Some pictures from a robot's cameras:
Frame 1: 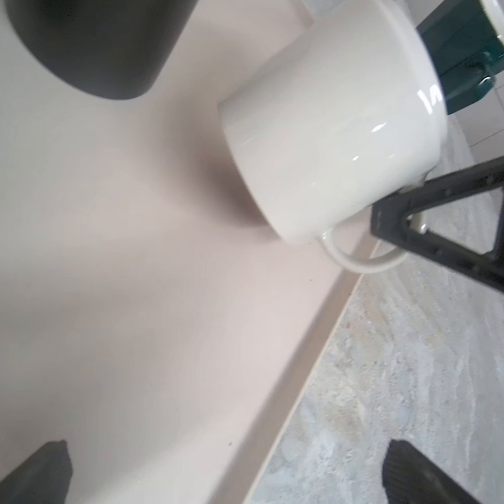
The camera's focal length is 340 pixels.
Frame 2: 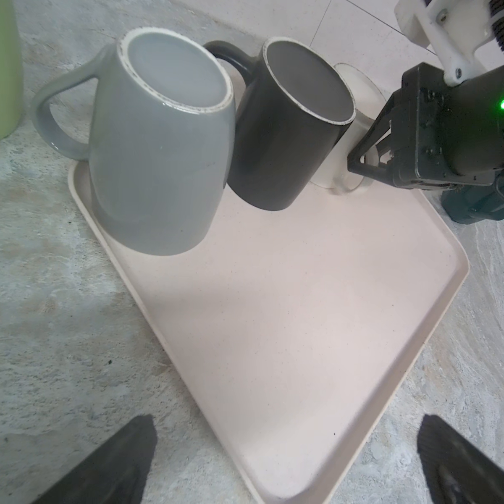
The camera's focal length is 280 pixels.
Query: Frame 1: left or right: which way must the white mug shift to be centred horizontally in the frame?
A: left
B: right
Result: A
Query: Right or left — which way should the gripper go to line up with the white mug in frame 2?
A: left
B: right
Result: B
